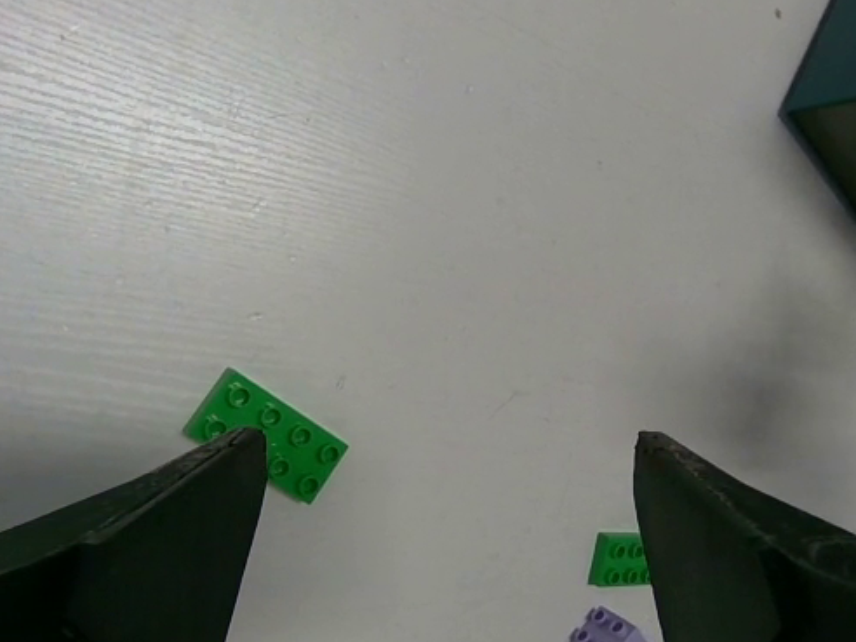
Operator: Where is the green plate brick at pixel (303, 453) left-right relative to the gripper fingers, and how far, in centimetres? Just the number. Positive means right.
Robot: -6.8
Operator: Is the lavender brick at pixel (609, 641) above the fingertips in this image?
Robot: no
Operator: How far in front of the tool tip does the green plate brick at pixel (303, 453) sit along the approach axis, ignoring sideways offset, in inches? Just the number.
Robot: 3.1
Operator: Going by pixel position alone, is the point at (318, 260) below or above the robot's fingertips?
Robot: above
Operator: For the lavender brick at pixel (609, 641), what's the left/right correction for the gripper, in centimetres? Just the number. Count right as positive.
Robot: 8.7
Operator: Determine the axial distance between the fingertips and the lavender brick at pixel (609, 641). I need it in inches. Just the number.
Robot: 1.9
